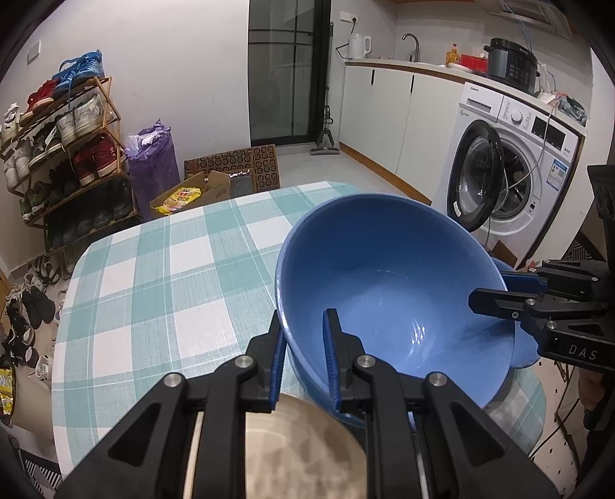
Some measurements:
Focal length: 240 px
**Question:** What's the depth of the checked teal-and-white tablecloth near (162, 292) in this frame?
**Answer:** It's roughly 11.5 inches from the lens.

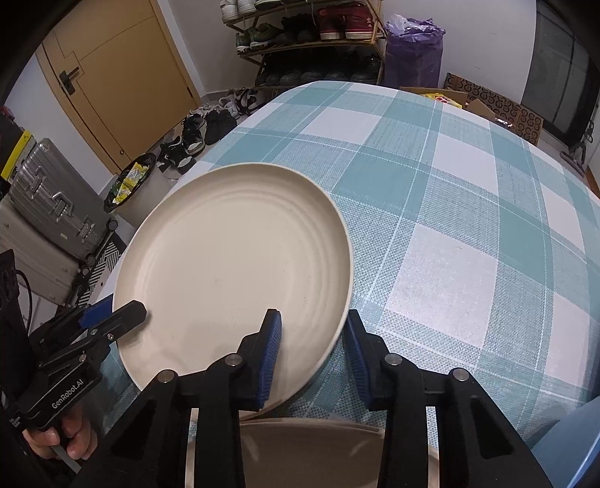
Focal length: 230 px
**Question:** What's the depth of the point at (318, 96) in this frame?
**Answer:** It's roughly 11.8 inches from the lens.

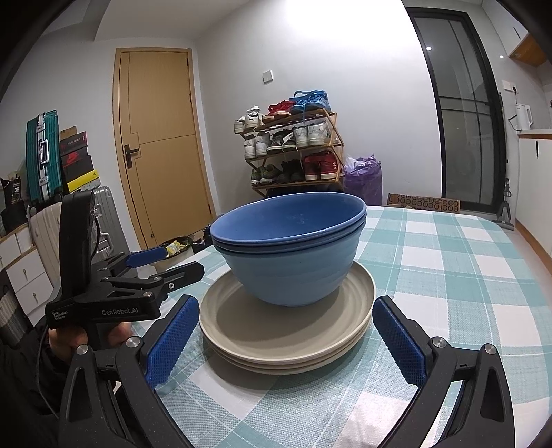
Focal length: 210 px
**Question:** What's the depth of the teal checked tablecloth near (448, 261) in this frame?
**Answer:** It's roughly 11.7 inches from the lens.

